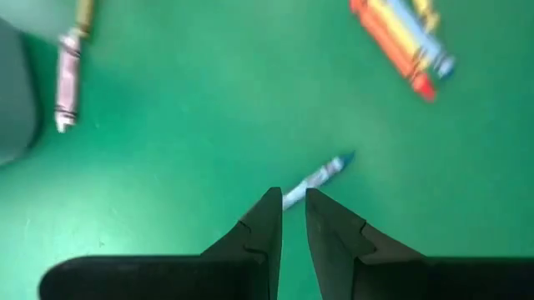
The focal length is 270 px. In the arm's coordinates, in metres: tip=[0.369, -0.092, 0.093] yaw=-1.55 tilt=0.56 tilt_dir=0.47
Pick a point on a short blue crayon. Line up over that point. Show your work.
Short blue crayon: pixel (317, 177)
Spot straight below the gripper: (317, 196)
Error right in the picture ≈ 0.000 m
Error up in the picture ≈ 0.014 m
Picture right, in the arm's axes = (cos(yaw), sin(yaw)) = (cos(-1.55), sin(-1.55)) = (0.021, -1.000)
Picture up, in the arm's axes = (-sin(yaw), cos(yaw)) = (1.000, 0.021)
Move = error right × picture right + error up × picture up = 0.000 × (0.021, -1.000) + 0.014 × (1.000, 0.021) = (0.014, 0.000) m
New position = tip + move = (0.369, -0.092) + (0.014, 0.000) = (0.383, -0.092) m
Length of the move = √(0.014² + 0.000²) = 0.014 m
Lined up to begin with (within 0.02 m)? 0.014 < 0.02, so yes
